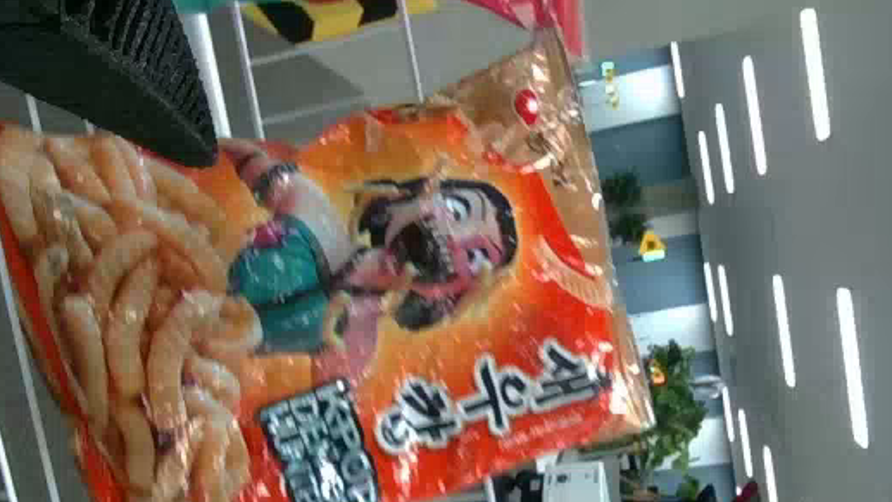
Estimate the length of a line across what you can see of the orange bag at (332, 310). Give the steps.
Physical size ≈ 19.0 cm
Opposite edges: (49, 377), (608, 245)
Apparent size = √((608 - 49)² + (377 - 245)²) = 574 px
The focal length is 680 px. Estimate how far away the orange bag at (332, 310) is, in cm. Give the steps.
Distance from the camera = focal length · physical size / apparent size = 680 · 19.0 / 574 = 22.5 cm
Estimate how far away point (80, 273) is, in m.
0.192
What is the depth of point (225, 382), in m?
0.207
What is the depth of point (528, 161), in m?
0.242
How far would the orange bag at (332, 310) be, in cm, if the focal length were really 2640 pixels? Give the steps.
Distance from the camera = focal length · physical size / apparent size = 2640 · 19.0 / 574 = 87.4 cm
